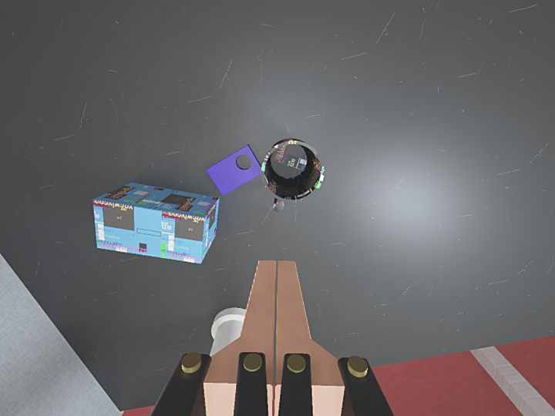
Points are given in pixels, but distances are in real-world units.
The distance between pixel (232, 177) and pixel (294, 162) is 9.8cm.
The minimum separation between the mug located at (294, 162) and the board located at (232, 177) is 0.9cm.
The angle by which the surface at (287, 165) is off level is 0 degrees.
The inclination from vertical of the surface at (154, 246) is 90 degrees.
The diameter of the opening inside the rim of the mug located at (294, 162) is 6.6cm.
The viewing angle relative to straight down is 21 degrees.
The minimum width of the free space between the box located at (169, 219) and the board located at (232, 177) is 1.0cm.
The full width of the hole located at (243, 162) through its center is 2.4cm.
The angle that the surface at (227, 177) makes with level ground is 0 degrees.
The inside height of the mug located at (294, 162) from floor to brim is 9.0cm.
